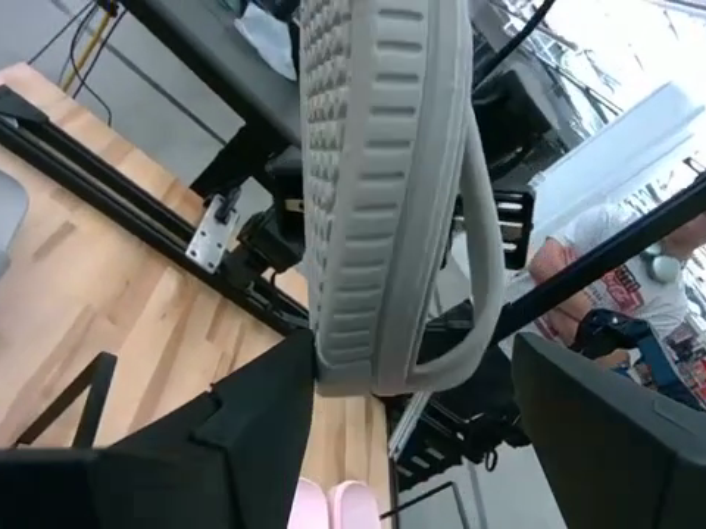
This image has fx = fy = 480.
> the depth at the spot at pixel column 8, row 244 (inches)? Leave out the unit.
19.0
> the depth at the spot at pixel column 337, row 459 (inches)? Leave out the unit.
27.1
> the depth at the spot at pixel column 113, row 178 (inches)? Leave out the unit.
26.8
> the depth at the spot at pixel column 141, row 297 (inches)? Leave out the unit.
24.0
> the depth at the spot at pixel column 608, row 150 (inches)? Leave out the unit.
151.2
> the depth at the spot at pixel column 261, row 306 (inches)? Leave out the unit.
29.5
